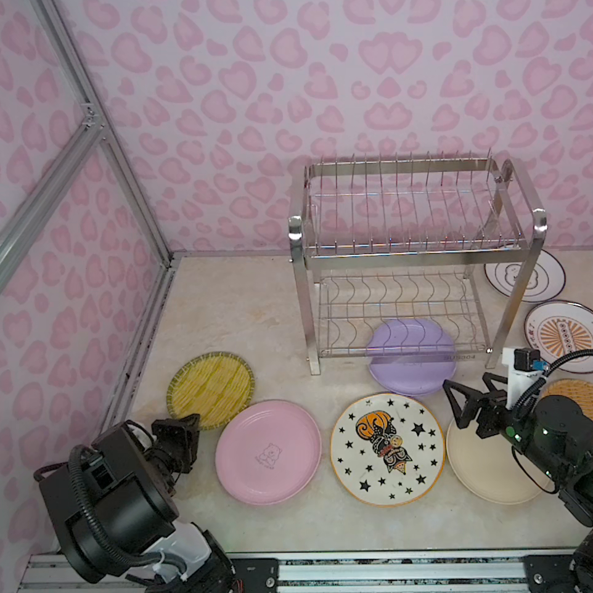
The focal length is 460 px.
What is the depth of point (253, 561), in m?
0.767
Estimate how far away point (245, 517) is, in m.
0.821
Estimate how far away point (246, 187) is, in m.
1.106
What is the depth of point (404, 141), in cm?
102.2
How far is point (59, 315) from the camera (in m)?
0.861
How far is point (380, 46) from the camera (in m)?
0.879
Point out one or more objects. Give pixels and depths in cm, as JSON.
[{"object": "white plate black rim", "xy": [548, 278], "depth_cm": 116.2}, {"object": "steel two-tier dish rack", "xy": [397, 237], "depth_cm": 124.3}, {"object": "purple shell-shaped plate", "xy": [409, 355], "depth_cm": 103.5}, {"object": "white star cartoon plate", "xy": [387, 449], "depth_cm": 88.6}]
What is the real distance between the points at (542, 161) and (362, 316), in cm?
55.0
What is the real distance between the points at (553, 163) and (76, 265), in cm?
104.5
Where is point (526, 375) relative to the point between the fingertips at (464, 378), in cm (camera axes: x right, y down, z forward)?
6.6, -2.6, -11.1
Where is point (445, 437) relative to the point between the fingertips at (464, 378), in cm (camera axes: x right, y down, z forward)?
-1.4, 13.0, 9.4
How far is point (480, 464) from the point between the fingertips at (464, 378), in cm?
19.5
